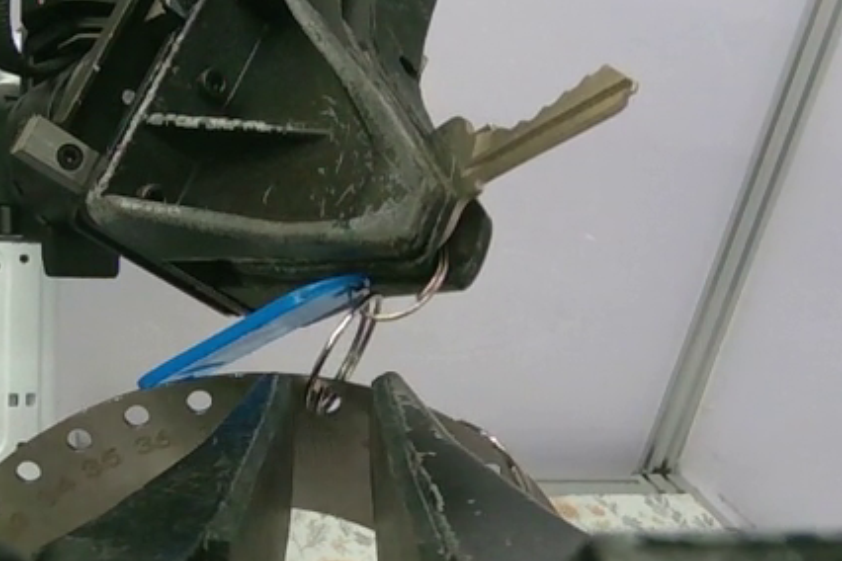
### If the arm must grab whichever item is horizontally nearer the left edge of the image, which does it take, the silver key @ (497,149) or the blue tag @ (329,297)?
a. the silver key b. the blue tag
b. the blue tag

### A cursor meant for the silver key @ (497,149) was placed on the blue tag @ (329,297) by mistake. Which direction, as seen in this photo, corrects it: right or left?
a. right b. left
a. right

